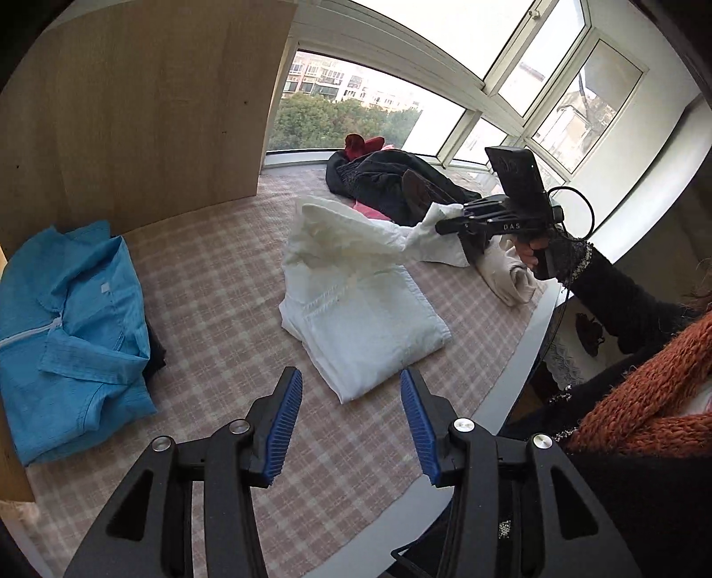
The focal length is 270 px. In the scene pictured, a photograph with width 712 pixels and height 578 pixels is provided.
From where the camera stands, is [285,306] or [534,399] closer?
[285,306]

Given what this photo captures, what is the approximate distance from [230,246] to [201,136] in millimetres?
205

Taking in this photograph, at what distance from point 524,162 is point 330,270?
1.022 ft

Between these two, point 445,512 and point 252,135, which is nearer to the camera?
point 445,512

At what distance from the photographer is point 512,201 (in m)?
0.300

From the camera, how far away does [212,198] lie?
1.504 ft

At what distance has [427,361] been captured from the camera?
0.445m

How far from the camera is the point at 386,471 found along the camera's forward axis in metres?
0.318

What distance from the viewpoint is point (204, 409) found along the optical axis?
0.926 ft

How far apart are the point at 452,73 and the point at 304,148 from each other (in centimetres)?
55.7

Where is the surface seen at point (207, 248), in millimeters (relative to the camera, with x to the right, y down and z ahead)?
(-244, -87, 411)

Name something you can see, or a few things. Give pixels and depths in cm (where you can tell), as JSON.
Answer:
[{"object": "folded blue shirt", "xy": [71, 329]}, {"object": "white garment", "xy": [356, 307], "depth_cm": 41.5}, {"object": "wooden panel", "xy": [147, 102]}]

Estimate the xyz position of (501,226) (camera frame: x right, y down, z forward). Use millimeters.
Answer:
(177, -87, 284)

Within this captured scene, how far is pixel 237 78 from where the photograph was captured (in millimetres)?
307

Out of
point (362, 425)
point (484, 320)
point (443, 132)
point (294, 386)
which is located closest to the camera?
point (294, 386)

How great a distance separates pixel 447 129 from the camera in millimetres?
967

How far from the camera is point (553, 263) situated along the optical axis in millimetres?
332

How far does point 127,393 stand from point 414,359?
0.405 metres
